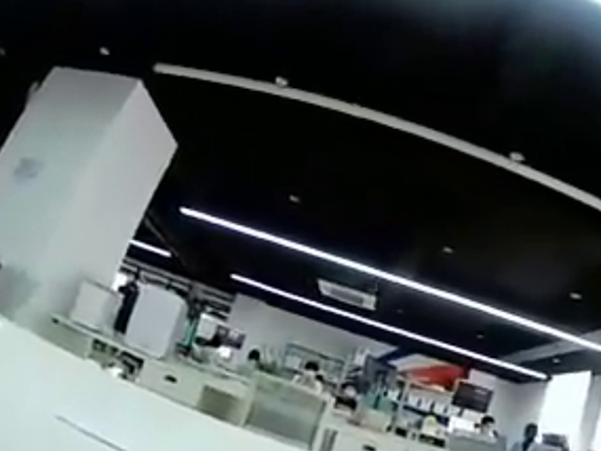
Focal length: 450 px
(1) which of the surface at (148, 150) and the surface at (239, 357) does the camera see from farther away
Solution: The surface at (239, 357).
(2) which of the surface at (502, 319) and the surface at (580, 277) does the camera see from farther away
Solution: The surface at (502, 319).
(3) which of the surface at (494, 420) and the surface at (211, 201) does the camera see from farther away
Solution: The surface at (211, 201).
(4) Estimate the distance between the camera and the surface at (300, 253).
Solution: 4.93 metres.
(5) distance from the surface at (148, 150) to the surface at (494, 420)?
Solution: 4.44 metres.
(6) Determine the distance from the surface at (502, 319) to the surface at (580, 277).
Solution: 1.13 metres.
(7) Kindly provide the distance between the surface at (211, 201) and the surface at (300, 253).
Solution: 1.21 metres.
